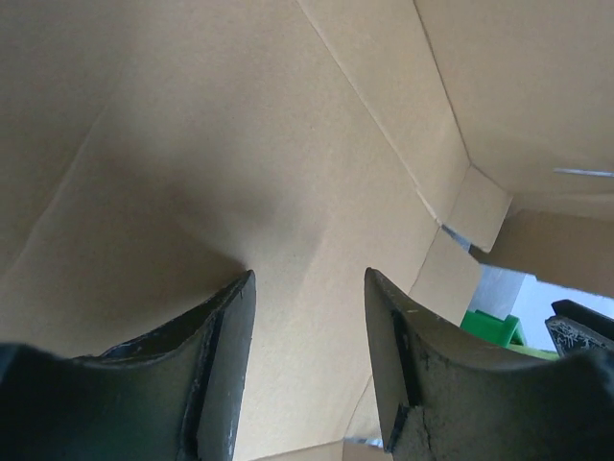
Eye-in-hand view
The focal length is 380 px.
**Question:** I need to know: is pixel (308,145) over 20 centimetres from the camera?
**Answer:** No

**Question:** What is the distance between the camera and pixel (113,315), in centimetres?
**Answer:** Around 11.5 centimetres.

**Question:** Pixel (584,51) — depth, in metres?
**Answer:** Pixel (584,51) sits about 0.160 metres away.

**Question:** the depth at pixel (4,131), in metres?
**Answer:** Around 0.083 metres.

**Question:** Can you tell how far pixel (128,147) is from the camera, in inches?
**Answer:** It's roughly 4.1 inches from the lens.

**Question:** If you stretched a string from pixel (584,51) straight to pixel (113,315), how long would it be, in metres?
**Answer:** Somewhere around 0.211 metres.

